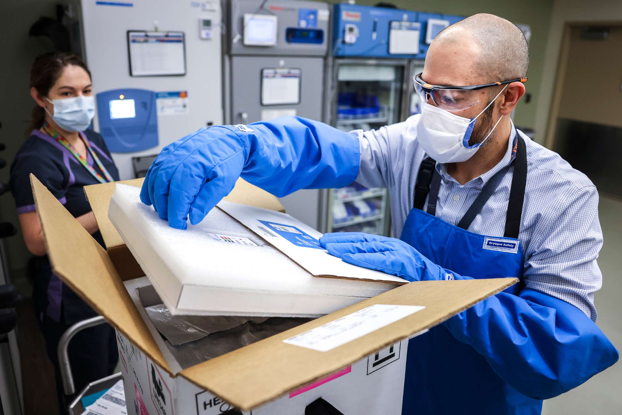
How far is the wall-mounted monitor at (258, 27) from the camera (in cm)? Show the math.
Endpoints: (243, 29), (277, 29)
Actual size ≈ 20.9 cm
Size in pixels = 277 − 243 = 34 px
Focal length ≈ 430 px
Depth = focal length × actual size / size in pixels = 430 × 20.9 / 34 = 264.3 cm
